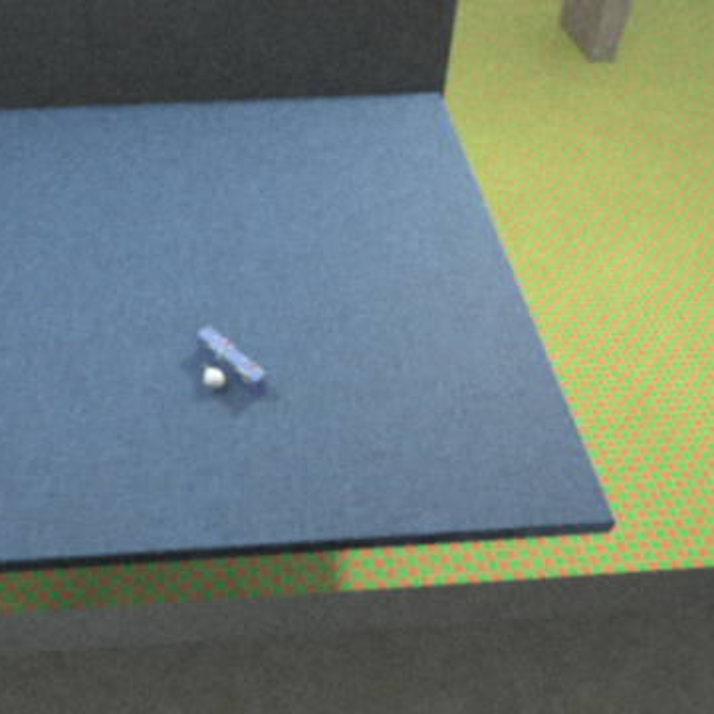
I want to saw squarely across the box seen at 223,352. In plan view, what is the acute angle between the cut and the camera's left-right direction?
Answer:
approx. 49 deg
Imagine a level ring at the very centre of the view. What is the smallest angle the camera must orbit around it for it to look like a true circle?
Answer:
approx. 43 deg
